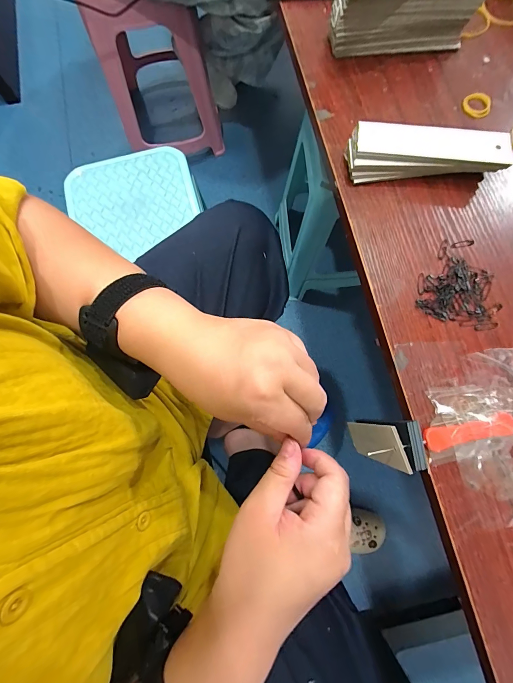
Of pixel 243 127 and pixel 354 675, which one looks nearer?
pixel 354 675

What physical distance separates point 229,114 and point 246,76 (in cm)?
16.5

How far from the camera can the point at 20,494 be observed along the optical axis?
0.151 meters

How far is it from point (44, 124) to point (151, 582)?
5.990 feet

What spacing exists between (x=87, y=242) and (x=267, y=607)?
29.1 centimetres

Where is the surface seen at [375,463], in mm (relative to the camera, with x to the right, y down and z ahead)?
(346, 355, 912)

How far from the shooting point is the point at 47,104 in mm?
1343

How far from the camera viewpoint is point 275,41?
2.732 ft

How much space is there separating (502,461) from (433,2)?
1.292 feet

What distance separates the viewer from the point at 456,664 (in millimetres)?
797

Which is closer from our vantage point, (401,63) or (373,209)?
(373,209)

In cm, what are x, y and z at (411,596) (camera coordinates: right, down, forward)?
(41.1, 67.5, 83.0)

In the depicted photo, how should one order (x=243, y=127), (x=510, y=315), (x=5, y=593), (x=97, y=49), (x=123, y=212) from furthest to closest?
(x=243, y=127)
(x=97, y=49)
(x=123, y=212)
(x=510, y=315)
(x=5, y=593)

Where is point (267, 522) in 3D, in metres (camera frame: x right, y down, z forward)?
(0.007, 0.114, 0.197)

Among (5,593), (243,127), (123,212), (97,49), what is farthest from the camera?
(243,127)

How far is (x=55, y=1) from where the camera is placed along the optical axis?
3.472ft

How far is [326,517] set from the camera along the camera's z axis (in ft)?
0.624

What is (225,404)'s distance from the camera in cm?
20.3

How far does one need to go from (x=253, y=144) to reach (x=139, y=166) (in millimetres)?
734

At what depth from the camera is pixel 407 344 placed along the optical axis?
0.794 ft

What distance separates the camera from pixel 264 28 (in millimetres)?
747

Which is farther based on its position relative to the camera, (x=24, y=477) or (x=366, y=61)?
(x=366, y=61)

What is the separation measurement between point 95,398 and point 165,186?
0.526 m
